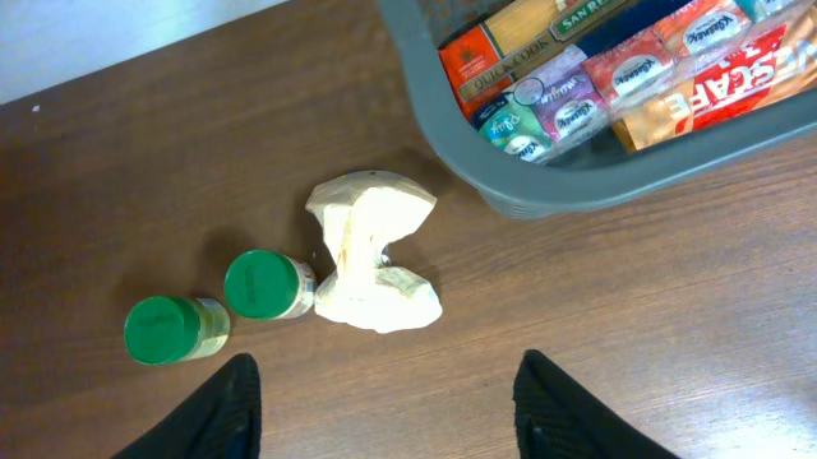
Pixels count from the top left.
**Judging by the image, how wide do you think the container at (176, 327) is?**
That'd be about 0.061 metres.

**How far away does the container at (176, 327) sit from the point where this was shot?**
About 0.394 metres from the camera.

